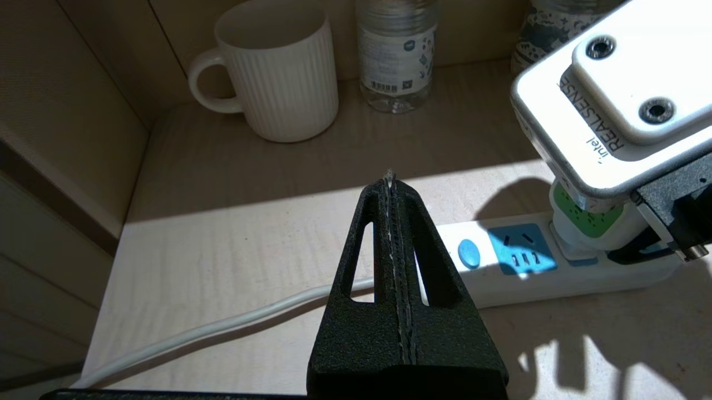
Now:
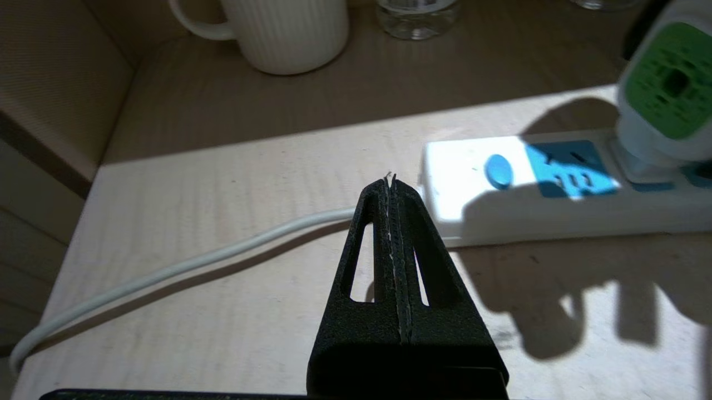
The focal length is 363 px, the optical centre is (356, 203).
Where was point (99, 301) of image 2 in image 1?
[138, 347]
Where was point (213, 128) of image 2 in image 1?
[225, 190]
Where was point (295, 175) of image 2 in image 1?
[299, 233]
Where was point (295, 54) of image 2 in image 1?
[295, 127]
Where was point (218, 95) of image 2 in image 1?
[227, 159]
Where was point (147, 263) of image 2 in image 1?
[175, 312]
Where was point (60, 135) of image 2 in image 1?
[92, 199]
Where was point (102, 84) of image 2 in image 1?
[123, 149]
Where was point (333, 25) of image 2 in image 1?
[327, 102]
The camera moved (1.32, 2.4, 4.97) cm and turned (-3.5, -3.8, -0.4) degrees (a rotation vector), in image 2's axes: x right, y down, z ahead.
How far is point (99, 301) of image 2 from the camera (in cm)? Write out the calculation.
In image 1: (138, 347)
Lens distortion: small
Corrected for the turn = (138, 347) rotated by (3.5, 3.8, 0.4) degrees = (173, 316)
Shift in x = 173 − 99 = 74 px
Pixels from centre = 173 − 356 = -183 px
Depth = (focal length × move right − pixels from centre × move ahead) / shift = (363 × 1.32 − (-183) × 4.97) / 74 = (479.16 − (-909.51)) / 74 = 1388.67 / 74 = 18.8 cm
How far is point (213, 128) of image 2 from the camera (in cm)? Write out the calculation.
In image 1: (225, 190)
Lens distortion: small
Corrected for the turn = (225, 190) rotated by (3.5, 3.8, 0.4) degrees = (251, 167)
Shift in y = 167 − 128 = 39 px
Pixels from centre = 167 − 203 = -36 px
Depth = (focal length × move down − pixels from centre × move ahead) / shift = (363 × 2.4 − (-36) × 4.97) / 39 = (871.2 − (-178.92)) / 39 = 1050.12 / 39 = 26.9 cm
